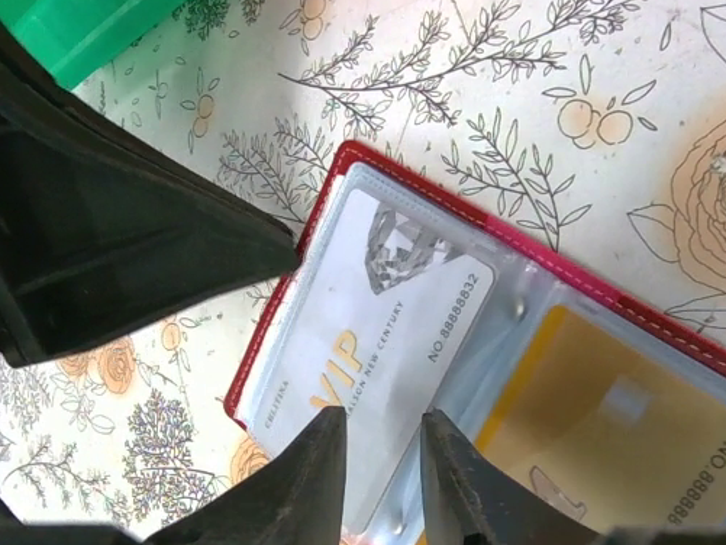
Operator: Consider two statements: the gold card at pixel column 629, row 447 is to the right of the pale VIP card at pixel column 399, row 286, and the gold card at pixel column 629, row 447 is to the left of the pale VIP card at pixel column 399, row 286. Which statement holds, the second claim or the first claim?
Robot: the first claim
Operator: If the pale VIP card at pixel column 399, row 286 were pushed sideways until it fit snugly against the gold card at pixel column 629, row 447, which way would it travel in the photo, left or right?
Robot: right
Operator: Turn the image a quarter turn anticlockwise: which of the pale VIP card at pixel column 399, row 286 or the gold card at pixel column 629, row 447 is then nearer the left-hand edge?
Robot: the pale VIP card
